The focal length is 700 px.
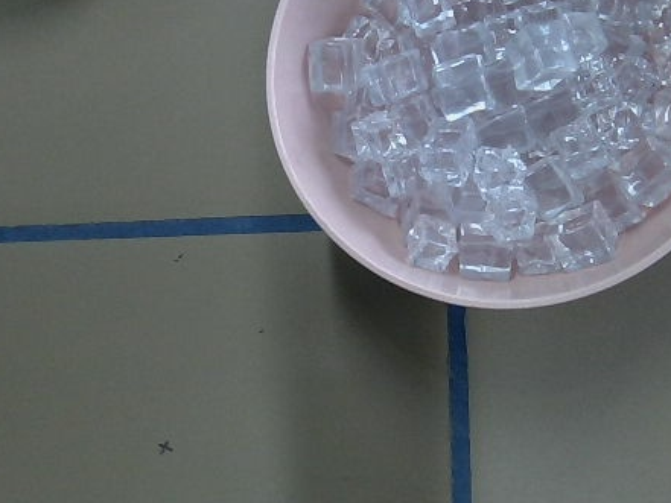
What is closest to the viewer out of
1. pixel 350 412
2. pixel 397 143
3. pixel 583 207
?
pixel 583 207

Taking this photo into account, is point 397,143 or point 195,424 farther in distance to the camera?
point 195,424

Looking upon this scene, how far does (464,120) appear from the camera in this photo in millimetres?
317

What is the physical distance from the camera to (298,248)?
0.398 m

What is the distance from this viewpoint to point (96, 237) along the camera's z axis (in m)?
0.428

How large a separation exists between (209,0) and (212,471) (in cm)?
27.2

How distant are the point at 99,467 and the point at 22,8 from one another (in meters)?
0.283

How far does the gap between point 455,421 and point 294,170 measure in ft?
0.533

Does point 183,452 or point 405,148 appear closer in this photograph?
point 405,148

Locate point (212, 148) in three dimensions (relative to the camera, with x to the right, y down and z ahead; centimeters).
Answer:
(-7.1, -6.0, 41.4)

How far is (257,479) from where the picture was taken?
39.4 centimetres

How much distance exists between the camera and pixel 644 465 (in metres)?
0.346

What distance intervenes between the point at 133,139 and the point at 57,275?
3.64 inches

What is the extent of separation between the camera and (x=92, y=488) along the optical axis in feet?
1.368

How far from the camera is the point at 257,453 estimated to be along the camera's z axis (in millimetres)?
395

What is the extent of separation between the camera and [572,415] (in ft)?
1.168

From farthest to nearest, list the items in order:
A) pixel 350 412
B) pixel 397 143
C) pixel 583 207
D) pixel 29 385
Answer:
pixel 29 385 → pixel 350 412 → pixel 397 143 → pixel 583 207

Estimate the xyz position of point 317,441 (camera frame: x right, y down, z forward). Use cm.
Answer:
(-1.0, 10.3, 38.7)

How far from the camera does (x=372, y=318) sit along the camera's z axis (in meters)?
0.385

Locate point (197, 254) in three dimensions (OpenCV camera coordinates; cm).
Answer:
(-7.9, 0.2, 41.2)

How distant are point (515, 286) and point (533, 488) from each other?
0.124 meters

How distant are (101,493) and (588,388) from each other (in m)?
0.277

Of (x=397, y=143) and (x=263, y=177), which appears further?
(x=263, y=177)
